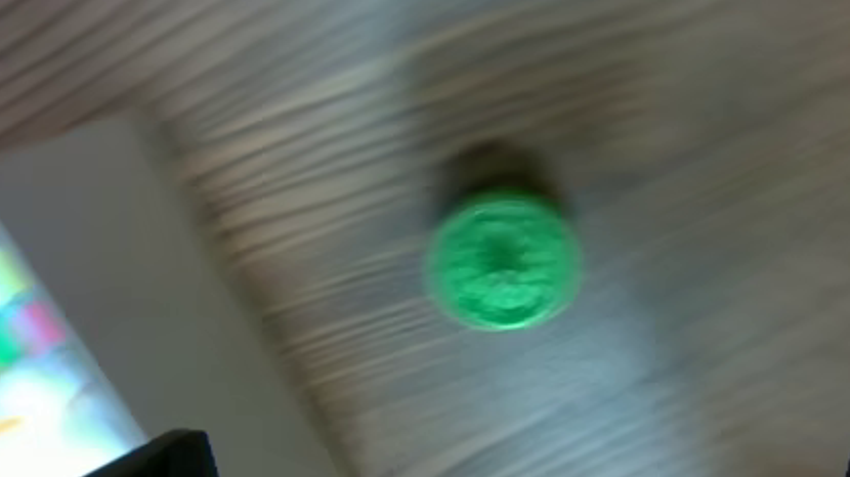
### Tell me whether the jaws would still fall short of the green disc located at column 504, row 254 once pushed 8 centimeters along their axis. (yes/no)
yes

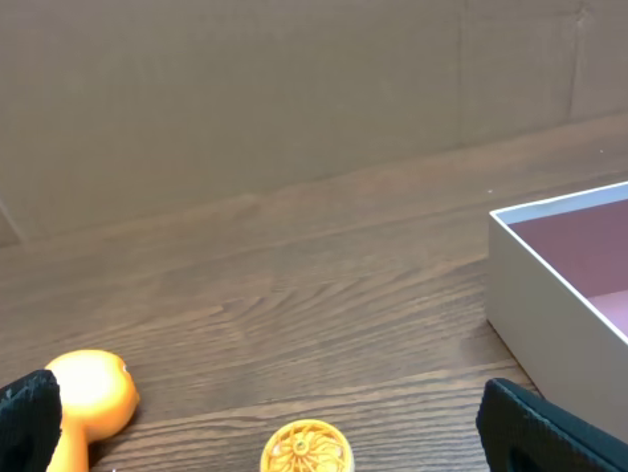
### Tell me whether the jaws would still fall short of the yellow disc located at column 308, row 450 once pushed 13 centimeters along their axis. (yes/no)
no

